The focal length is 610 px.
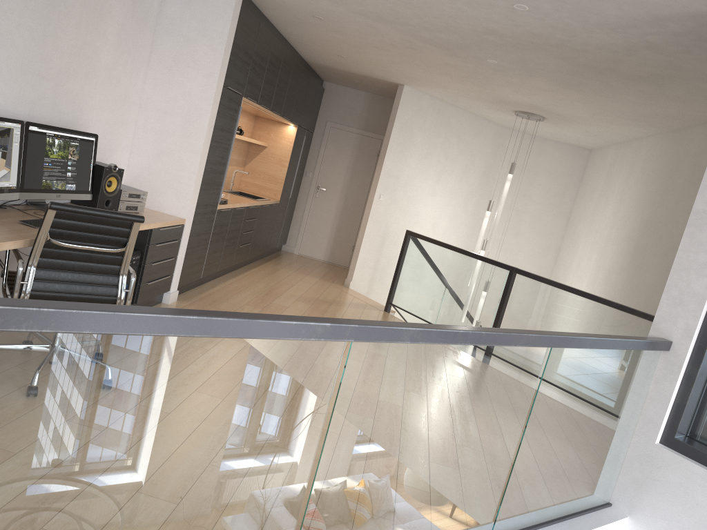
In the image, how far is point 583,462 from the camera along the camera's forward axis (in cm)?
280

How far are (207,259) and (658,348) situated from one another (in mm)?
4257

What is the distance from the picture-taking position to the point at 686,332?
293cm

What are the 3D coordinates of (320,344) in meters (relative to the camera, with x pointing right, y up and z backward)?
(-0.09, -0.21, -1.63)

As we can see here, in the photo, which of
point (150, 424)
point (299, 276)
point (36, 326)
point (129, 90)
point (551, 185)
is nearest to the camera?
point (36, 326)

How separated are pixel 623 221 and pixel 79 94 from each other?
560 centimetres

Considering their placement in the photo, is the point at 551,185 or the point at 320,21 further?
the point at 551,185

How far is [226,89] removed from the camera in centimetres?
524

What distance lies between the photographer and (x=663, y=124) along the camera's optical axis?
5953mm

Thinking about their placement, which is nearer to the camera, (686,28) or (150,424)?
(150,424)

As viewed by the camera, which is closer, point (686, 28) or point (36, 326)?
point (36, 326)

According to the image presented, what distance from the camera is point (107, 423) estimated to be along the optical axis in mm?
1317

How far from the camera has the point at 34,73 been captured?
145 inches

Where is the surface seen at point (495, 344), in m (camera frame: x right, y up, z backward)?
(0.48, -0.27, -2.07)

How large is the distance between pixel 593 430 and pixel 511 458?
1.94ft

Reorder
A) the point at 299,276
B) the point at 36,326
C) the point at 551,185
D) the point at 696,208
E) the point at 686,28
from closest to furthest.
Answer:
the point at 36,326 < the point at 696,208 < the point at 686,28 < the point at 299,276 < the point at 551,185

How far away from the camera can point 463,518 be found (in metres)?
2.30

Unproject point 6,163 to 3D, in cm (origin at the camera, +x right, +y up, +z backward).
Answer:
(-196, 57, -346)

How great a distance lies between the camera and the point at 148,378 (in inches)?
53.0

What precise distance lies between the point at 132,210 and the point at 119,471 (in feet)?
12.0

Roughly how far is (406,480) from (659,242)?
4.65m

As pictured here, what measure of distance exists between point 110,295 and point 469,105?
19.5 ft

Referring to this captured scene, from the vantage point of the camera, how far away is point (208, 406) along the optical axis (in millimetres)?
1462
